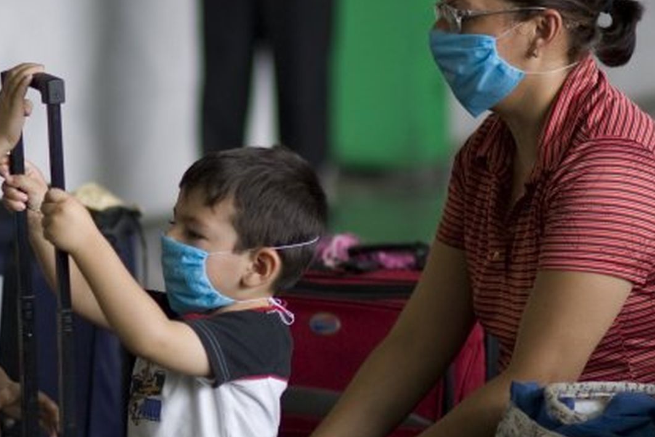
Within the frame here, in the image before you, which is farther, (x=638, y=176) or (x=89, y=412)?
(x=89, y=412)

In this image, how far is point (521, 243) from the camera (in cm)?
457

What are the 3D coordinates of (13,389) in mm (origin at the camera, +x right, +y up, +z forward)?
(-444, -242, 4672)

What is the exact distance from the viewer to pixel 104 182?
13.9 m

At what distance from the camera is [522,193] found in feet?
15.0

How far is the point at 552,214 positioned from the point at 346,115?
39.2ft

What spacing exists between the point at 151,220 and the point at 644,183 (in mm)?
9710

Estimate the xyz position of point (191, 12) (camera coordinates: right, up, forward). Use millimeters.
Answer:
(-583, 886, 14246)

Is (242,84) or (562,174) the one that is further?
(242,84)

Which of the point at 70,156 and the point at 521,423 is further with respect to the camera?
the point at 70,156

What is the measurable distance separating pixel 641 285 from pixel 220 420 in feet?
1.93

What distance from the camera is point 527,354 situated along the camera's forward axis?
4.31m

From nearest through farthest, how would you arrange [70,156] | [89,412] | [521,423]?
[521,423], [89,412], [70,156]

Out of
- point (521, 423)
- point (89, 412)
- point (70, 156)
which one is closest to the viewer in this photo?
point (521, 423)

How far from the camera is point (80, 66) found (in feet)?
44.4

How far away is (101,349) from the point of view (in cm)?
611

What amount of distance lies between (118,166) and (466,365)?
8590mm

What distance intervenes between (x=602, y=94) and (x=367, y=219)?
999cm

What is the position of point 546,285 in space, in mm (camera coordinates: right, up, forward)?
(285, -87, 4329)

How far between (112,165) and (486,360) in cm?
845

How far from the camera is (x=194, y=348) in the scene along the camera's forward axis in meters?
4.24

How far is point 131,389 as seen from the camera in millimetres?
4539

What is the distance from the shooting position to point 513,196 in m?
4.66
